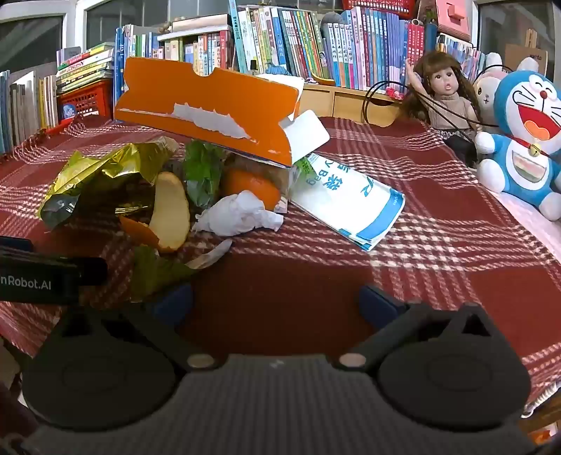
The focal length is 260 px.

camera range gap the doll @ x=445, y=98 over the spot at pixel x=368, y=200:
21.5 centimetres.
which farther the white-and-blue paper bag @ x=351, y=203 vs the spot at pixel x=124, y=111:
The white-and-blue paper bag @ x=351, y=203.
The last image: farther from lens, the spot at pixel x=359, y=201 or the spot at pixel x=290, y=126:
The spot at pixel x=359, y=201.
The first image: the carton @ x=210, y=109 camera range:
14.7 centimetres.
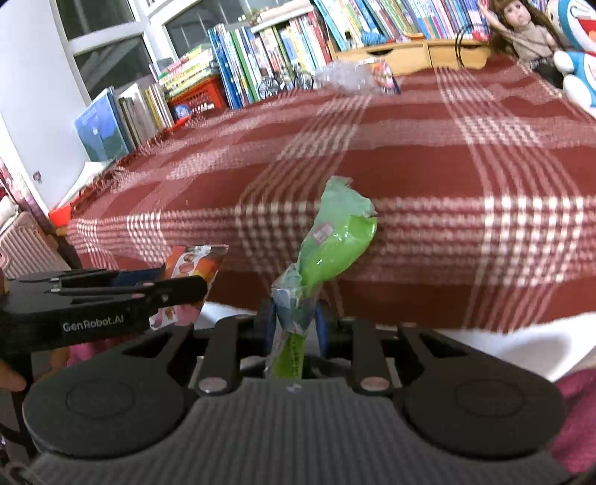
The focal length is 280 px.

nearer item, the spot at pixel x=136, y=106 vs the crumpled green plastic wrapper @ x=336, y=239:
The crumpled green plastic wrapper @ x=336, y=239.
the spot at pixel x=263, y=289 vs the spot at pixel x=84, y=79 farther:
The spot at pixel x=84, y=79.
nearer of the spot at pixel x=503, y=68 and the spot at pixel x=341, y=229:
The spot at pixel x=341, y=229.
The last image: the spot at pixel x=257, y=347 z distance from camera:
8.7 centimetres.
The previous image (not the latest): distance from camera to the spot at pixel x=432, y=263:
17.4 centimetres.
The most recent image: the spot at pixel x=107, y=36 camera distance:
68.3 centimetres.
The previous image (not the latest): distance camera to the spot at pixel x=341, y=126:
52.1 centimetres.
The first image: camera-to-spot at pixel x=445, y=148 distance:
39.3 centimetres.
